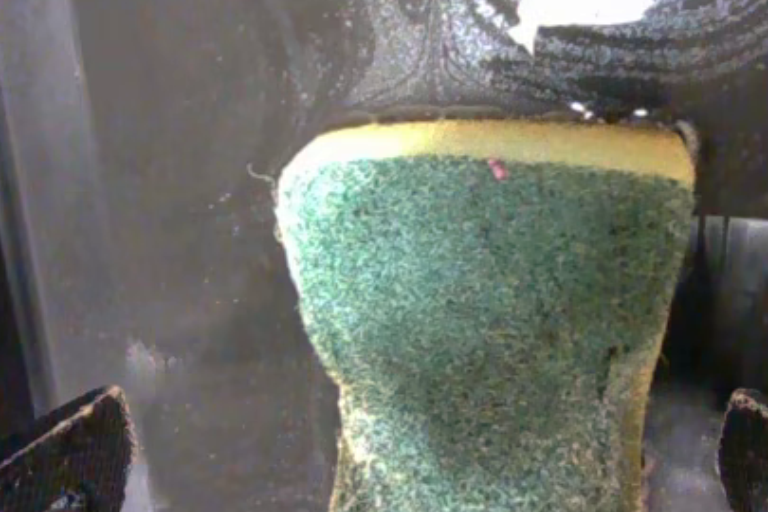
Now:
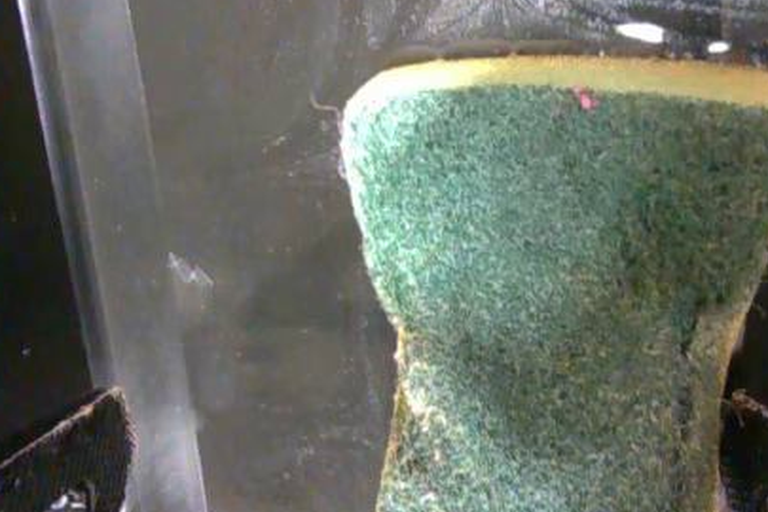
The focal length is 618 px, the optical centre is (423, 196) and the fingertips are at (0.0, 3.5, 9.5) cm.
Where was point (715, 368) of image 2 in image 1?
[631, 411]
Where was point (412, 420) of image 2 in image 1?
[354, 467]
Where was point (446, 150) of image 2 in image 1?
[373, 217]
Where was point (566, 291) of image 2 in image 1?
[487, 345]
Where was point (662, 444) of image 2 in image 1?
[584, 484]
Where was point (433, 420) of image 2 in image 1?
[374, 467]
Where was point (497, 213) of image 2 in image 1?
[422, 274]
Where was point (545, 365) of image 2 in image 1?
[470, 415]
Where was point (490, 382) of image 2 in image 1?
[423, 430]
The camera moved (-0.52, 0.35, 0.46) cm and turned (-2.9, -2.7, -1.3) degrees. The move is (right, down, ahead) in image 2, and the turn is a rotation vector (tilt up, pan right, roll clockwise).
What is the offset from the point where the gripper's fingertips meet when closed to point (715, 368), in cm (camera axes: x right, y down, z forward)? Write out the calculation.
Same point in image 1: (631, 411)
Lens distortion: small
Without the rotation = (631, 411) rotated by (2.9, 2.7, 1.3) degrees = (656, 385)
Parallax in x = 656 - 715 = -59 px
Pixels from centre = 656 - 423 = 233 px
Depth = (focal length * move right - pixels from centre * move ahead) / parallax = (618 * (-0.52) - 233 * 0.46) / (-59) = (-321.36 - 107.18) / (-59) = -428.54 / (-59) = 7.3 cm
Right of the camera = (x - centre x) * depth / focal length = (715 - 423) * 7.3 / 618 = 3.4 cm
Down from the camera = (y - centre y) * depth / focal length = (368 - 196) * 7.3 / 618 = 2.0 cm
From the fingertips = (right, down, depth) - fingertips = (3.4, 2.0, 7.3) - (0.0, 3.5, 9.5) = (3.4, -1.5, -2.2) cm
Is that point where the fingertips would close? no
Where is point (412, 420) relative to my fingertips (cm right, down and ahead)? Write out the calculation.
Same point in image 1: (354, 467)
Lens distortion: small
Without the rotation = (354, 467) rotated by (2.9, 2.7, 1.3) degrees = (379, 428)
Parallax in x = 379 - 412 = -33 px
Pixels from centre = 379 - 423 = -44 px
Depth = (focal length * move right - pixels from centre * move ahead) / parallax = (618 * (-0.52) - (-44) * 0.46) / (-33) = (-321.36 - (-20.24)) / (-33) = -301.12 / (-33) = 9.1 cm
Right of the camera = (x - centre x) * depth / focal length = (412 - 423) * 9.1 / 618 = -0.2 cm
Down from the camera = (y - centre y) * depth / focal length = (420 - 196) * 9.1 / 618 = 3.3 cm
From the fingertips = (right, down, depth) - fingertips = (-0.2, 3.3, 9.1) - (0.0, 3.5, 9.5) = (-0.2, -0.2, -0.4) cm
Is that point where the fingertips would close? yes
